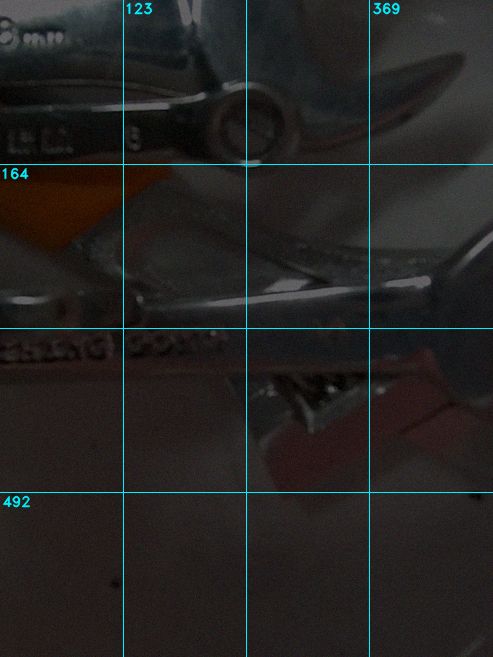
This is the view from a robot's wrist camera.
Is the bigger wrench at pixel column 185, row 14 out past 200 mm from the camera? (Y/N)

N

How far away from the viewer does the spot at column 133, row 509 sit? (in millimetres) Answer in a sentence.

Its depth is about 112 mm.

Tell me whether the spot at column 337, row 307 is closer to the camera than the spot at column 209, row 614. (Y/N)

Y

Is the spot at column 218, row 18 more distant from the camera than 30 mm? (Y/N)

Y

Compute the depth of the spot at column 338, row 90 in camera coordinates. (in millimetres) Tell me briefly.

Around 77 mm.

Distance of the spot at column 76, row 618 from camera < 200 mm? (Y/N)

Y

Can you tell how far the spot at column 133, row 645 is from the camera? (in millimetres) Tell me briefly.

About 119 mm from the camera.

